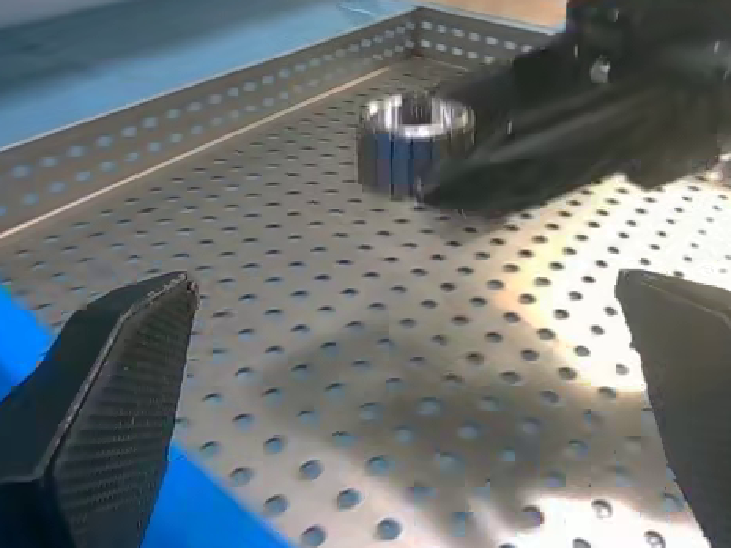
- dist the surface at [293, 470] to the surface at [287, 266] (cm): 10.5
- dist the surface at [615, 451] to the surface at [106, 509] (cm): 17.4
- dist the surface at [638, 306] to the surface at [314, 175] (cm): 25.8
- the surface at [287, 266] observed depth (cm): 27.4
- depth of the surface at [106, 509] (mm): 69
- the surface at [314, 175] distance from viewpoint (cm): 34.0
